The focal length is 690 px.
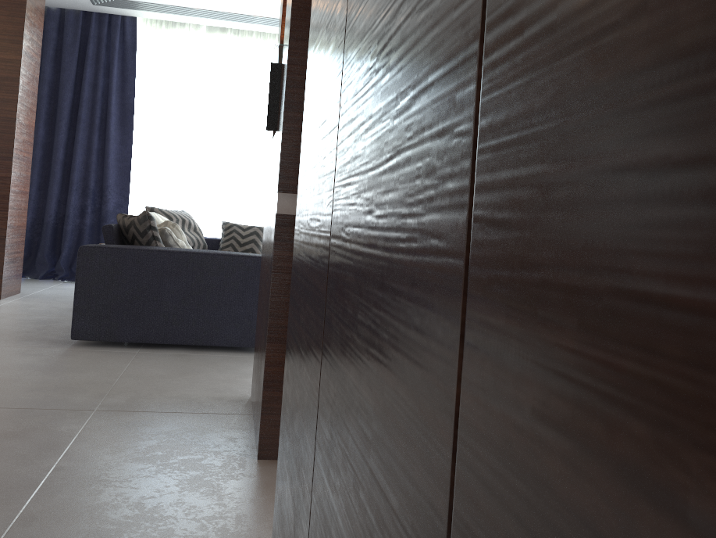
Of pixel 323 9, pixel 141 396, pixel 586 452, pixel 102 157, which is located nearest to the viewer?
pixel 586 452

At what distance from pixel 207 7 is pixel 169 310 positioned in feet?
11.7

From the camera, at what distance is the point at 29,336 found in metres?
3.60

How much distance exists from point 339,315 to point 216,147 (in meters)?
6.22

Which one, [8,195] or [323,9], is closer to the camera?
[323,9]

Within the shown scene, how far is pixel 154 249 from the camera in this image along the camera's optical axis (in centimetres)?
347

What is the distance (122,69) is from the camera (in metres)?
6.48

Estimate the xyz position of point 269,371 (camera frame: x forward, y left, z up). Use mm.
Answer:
(1998, 252, -291)

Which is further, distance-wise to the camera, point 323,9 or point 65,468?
point 65,468

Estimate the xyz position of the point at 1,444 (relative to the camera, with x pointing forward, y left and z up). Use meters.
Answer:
(1.97, 1.00, -0.49)

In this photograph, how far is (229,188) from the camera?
6.80 m

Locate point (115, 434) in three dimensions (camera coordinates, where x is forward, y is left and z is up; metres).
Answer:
(2.14, 0.73, -0.50)

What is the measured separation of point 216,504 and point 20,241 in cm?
423

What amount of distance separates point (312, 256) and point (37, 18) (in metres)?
5.04

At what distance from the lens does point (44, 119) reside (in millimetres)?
6335

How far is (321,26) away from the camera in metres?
1.10

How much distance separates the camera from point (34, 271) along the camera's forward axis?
6427mm

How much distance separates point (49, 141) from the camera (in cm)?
643

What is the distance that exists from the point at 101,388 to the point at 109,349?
0.80 metres

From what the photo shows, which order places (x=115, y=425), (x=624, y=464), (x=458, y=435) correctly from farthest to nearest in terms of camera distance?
(x=115, y=425), (x=458, y=435), (x=624, y=464)

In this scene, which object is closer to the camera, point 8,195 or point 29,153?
point 8,195

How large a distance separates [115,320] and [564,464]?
136 inches

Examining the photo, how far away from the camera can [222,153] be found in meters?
6.77
